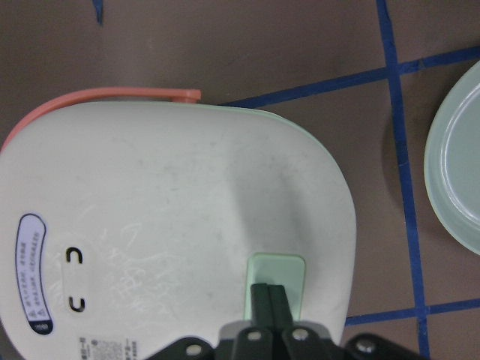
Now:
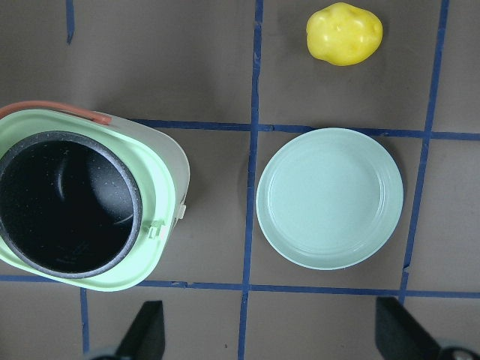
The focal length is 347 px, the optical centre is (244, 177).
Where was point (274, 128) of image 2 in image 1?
[424, 64]
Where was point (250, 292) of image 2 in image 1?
[430, 317]
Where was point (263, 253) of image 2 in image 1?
[440, 256]
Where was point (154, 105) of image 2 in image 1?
[236, 78]
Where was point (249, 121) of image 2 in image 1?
[383, 64]
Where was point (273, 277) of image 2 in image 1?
[461, 289]
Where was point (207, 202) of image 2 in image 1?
hidden
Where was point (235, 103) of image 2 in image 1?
[357, 42]
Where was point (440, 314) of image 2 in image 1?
out of view
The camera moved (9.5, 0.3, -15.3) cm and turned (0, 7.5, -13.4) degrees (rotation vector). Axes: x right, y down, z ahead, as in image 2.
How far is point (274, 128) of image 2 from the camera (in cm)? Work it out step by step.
In image 1: (424, 64)
Lens distortion: small
With the camera's turn undone = (424, 64) rotated by (0, -7.5, 13.4) degrees = (390, 108)
Disparity in x = 390 - 274 = 116 px
Pixels from centre = 390 - 244 = 146 px
Depth = (focal length × move right - pixels from centre × move ahead) / disparity = (347 × 9.5 - 146 × (-15.3)) / 116 = (3296.5 - (-2233.8)) / 116 = 5530.3 / 116 = 47.7 cm
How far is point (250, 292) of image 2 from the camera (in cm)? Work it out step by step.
In image 1: (430, 317)
Lens distortion: small
With the camera's turn undone = (430, 317) rotated by (0, -7.5, 13.4) degrees = (341, 342)
Disparity in x = 341 - 250 = 91 px
Pixels from centre = 341 - 244 = 97 px
Depth = (focal length × move right - pixels from centre × move ahead) / disparity = (347 × 9.5 - 97 × (-15.3)) / 91 = (3296.5 - (-1484.1)) / 91 = 4780.6 / 91 = 52.5 cm
